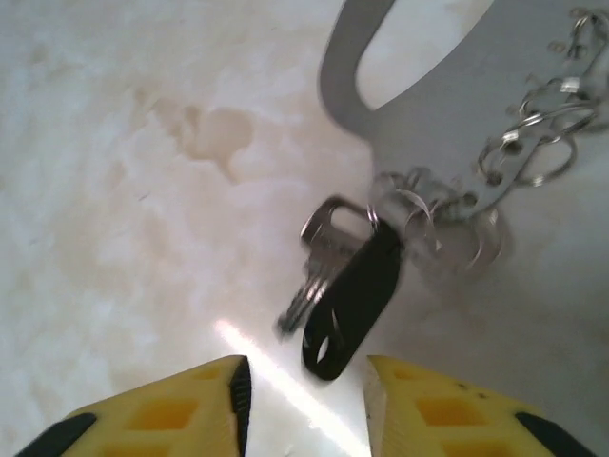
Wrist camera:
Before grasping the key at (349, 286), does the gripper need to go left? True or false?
False
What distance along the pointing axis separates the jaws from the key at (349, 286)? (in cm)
1.6 centimeters
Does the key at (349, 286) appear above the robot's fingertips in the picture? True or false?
True
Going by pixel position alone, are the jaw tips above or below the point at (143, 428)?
Above
